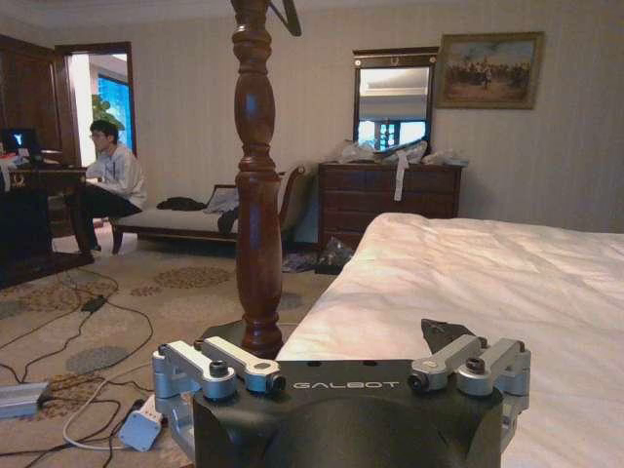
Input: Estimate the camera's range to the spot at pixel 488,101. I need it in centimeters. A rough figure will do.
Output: Its depth is about 334 centimeters.
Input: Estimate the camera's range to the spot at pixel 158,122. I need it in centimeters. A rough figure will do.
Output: Its depth is about 406 centimeters.
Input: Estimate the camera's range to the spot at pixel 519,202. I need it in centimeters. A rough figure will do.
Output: Its depth is about 343 centimeters.
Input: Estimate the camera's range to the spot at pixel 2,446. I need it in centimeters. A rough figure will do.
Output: Its depth is about 117 centimeters.
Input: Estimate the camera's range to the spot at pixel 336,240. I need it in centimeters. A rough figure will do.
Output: Its depth is about 335 centimeters.
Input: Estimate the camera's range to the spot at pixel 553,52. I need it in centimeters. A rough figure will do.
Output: Its depth is about 317 centimeters.
